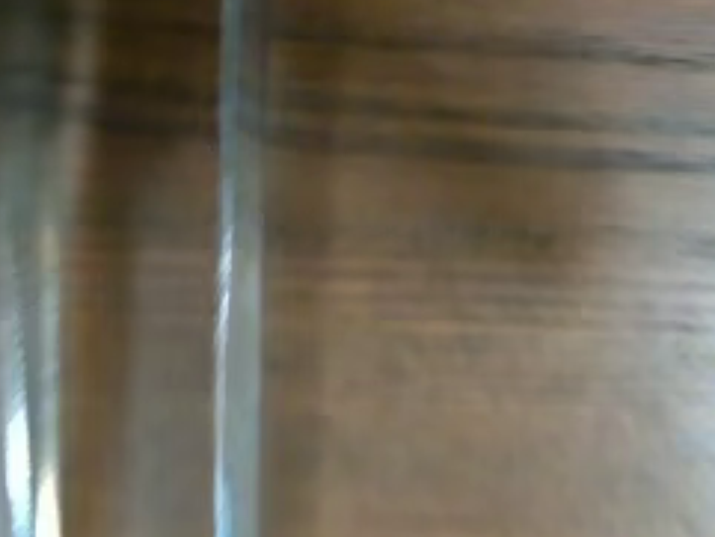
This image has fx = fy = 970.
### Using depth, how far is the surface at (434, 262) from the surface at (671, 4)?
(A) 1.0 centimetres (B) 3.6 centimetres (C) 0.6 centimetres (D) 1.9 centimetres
(B)

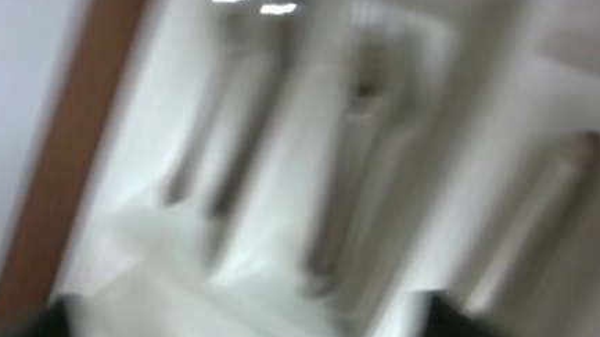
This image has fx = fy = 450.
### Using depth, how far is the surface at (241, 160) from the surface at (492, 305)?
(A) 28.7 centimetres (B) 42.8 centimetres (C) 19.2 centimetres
(C)

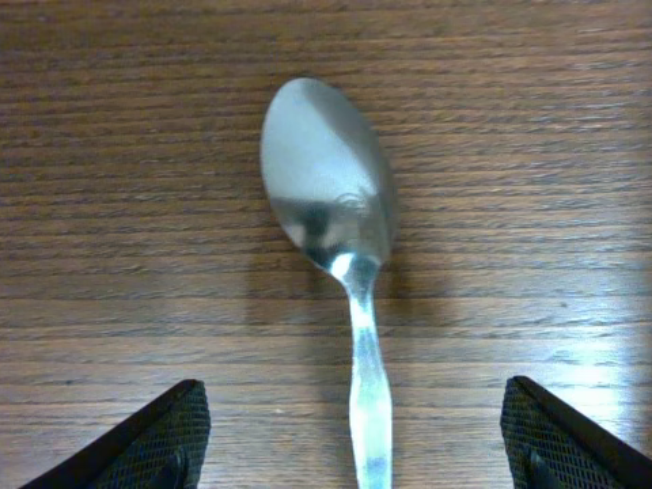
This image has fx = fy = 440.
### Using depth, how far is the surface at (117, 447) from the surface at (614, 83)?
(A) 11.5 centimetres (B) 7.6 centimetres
(A)

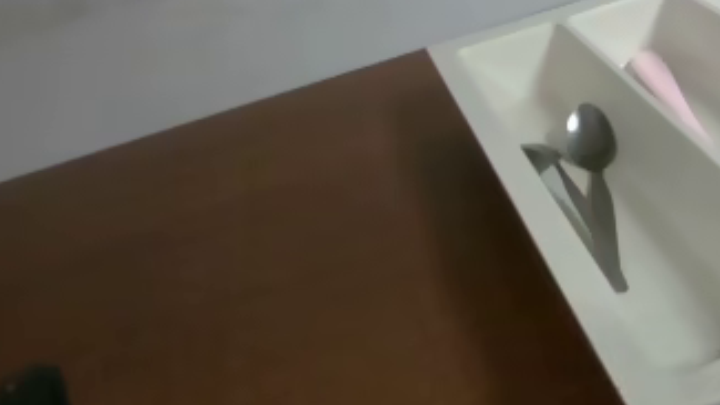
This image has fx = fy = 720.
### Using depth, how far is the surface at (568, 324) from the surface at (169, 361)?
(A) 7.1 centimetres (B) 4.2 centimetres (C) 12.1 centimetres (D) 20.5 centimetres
(D)

